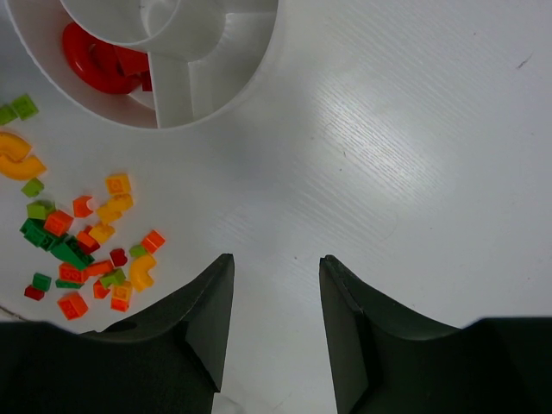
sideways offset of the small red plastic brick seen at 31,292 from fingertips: Left: 25.4 cm
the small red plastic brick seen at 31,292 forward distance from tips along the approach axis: 8.4 cm
